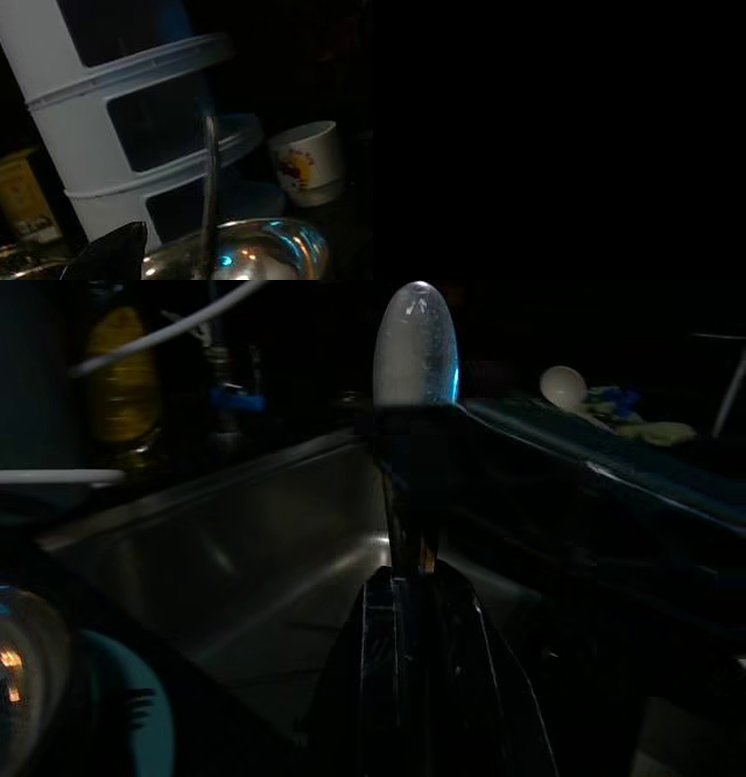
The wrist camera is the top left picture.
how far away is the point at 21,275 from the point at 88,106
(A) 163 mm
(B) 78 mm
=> (A)
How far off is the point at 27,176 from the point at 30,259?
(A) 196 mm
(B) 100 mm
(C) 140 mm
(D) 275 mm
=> (A)
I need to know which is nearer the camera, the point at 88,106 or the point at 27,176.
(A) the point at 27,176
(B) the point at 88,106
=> (B)
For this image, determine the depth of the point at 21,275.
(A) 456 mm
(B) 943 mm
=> (A)
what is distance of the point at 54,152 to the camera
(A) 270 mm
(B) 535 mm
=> (B)
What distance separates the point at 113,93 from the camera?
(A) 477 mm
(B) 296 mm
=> (A)
